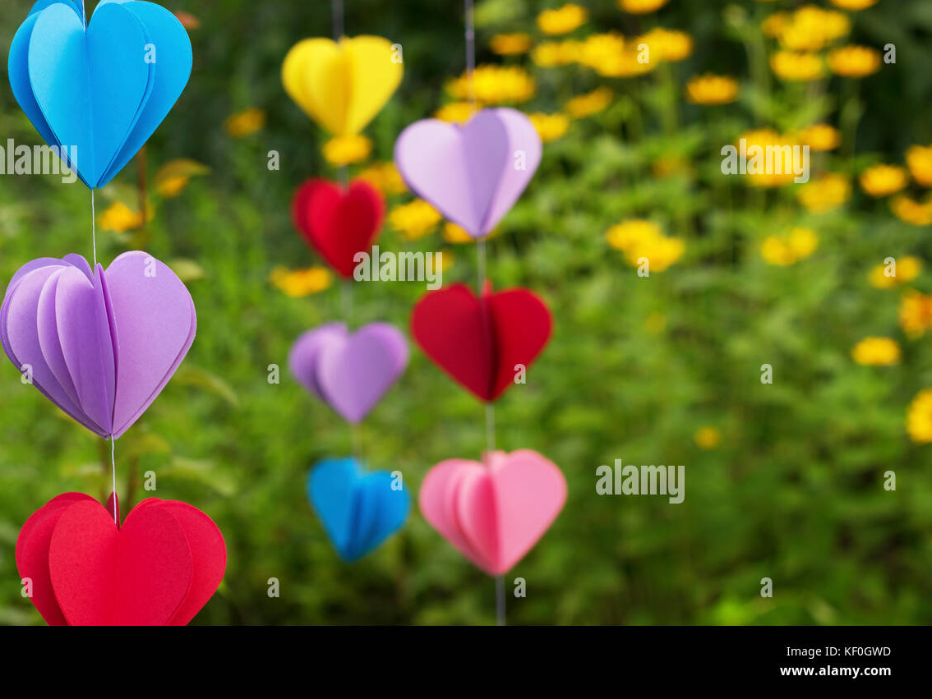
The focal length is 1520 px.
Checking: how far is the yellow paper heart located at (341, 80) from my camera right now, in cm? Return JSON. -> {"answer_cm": 91}
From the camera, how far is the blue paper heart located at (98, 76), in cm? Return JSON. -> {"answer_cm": 59}
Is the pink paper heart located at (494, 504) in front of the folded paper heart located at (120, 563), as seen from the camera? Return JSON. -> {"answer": false}
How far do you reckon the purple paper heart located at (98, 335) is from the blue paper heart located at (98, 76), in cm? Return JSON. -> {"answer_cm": 10}
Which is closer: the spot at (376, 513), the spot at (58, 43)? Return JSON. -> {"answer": "spot at (58, 43)"}
